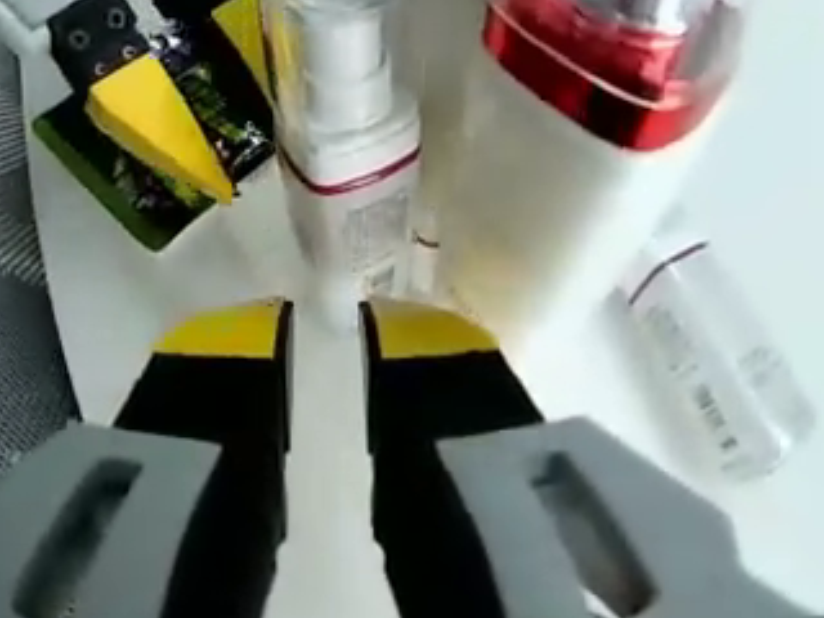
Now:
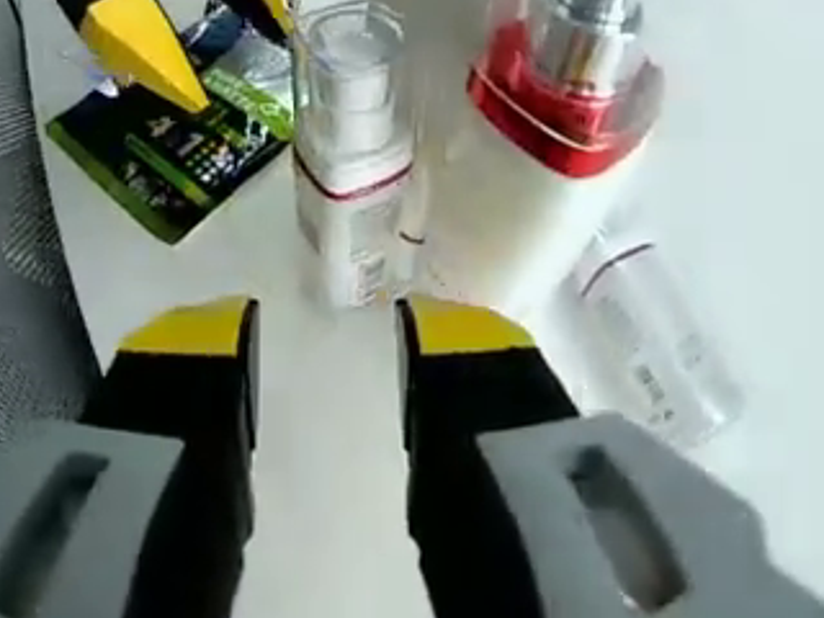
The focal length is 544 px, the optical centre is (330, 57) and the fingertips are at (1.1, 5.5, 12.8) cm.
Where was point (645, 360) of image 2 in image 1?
[704, 379]
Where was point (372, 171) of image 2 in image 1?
[368, 155]
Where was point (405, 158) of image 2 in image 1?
[411, 138]
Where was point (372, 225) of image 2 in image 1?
[375, 225]
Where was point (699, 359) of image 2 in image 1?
[765, 376]
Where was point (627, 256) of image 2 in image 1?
[680, 257]
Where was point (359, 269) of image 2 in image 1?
[363, 279]
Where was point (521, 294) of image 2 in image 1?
[564, 308]
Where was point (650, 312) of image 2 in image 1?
[706, 323]
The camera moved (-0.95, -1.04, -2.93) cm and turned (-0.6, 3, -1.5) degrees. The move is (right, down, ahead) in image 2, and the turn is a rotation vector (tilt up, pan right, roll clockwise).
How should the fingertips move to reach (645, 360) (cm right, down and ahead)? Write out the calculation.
In image 1: (704, 379)
Lens distortion: too large to triangulate
Depth by eye ≈ 14.8 cm
Right of the camera ≈ 11.3 cm
Down from the camera ≈ 10.8 cm
Offset = (right, down, depth) - fingertips = (11.3, 10.8, 14.8) - (1.1, 5.5, 12.8) = (10.2, 5.3, 2.0) cm
Is that point where the fingertips would close? no
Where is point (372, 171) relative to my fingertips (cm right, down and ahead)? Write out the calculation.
In image 1: (368, 155)
Lens distortion: small
With the camera's turn undone = (368, 155) rotated by (0.6, -3, 1.5) degrees = (337, 150)
Parallax in x = 337 - 372 = -35 px
Pixels from centre = 337 - 330 = 7 px
Depth = (focal length · move right - pixels from centre · move ahead) / parallax = (544 · (-0.95) - 7 · (-2.93)) / (-35) = (-516.8 - (-20.51)) / (-35) = -496.29 / (-35) = 14.2 cm
Right of the camera = (x - centre x) · depth / focal length = (372 - 330) · 14.2 / 544 = 1.1 cm
Down from the camera = (y - centre y) · depth / focal length = (171 - 57) · 14.2 / 544 = 3.0 cm
Offset = (right, down, depth) - fingertips = (1.1, 3.0, 14.2) - (1.1, 5.5, 12.8) = (0.0, -2.5, 1.4) cm
Is that point where the fingertips would close? no
